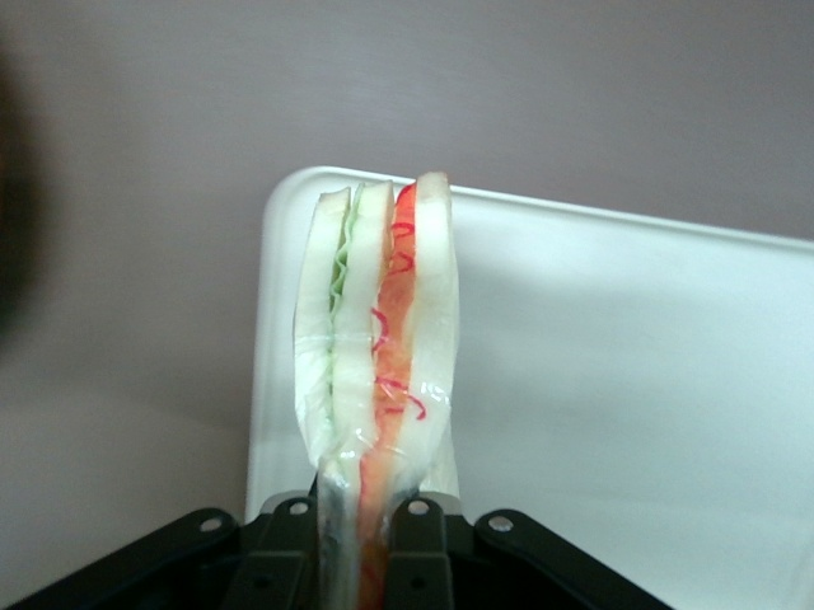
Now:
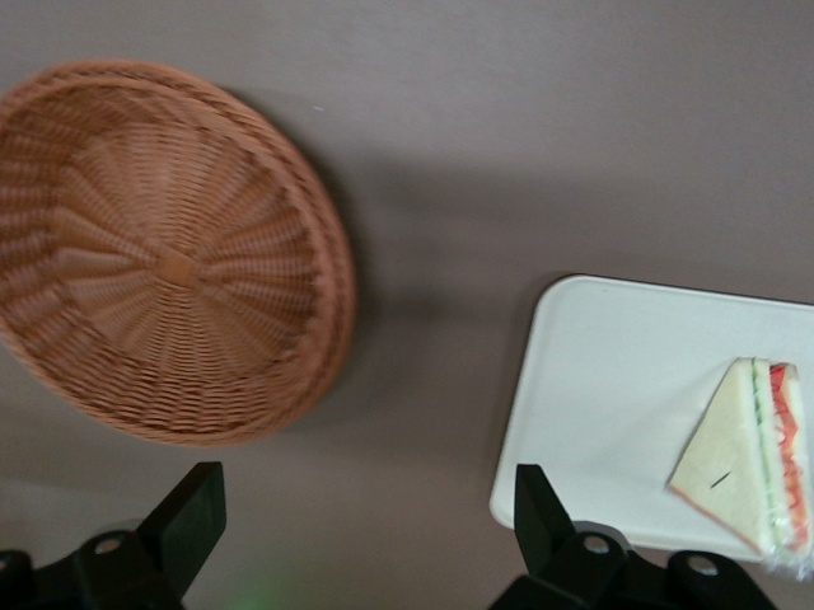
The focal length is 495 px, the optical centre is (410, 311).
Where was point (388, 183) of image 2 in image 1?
[51, 36]
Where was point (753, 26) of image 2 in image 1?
out of view
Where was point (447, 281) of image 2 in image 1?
[150, 185]
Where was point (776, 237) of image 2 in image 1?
[589, 118]
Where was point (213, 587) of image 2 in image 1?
out of view
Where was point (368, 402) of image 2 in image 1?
[68, 369]
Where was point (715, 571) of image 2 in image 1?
on the gripper
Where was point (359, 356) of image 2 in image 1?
[48, 299]
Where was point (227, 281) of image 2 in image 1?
out of view
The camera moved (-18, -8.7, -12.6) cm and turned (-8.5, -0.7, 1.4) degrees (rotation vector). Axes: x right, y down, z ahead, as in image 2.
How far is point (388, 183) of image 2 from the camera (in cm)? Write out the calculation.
In image 1: (51, 36)
Lens distortion: small
Without the rotation = (51, 36) rotated by (8.5, 0.7, -1.4) degrees = (17, -56)
Disparity in x = 17 - 388 = -371 px
Pixels from centre = 17 - 410 = -393 px
Depth = (focal length * move right - pixels from centre * move ahead) / disparity = (495 * (-18) - (-393) * (-12.6)) / (-371) = (-8910 - 4951.8) / (-371) = -13861.8 / (-371) = 37.4 cm
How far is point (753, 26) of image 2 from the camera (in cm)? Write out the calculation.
In image 1: out of view, so can't triangulate
Depth ≈ 31.8 cm
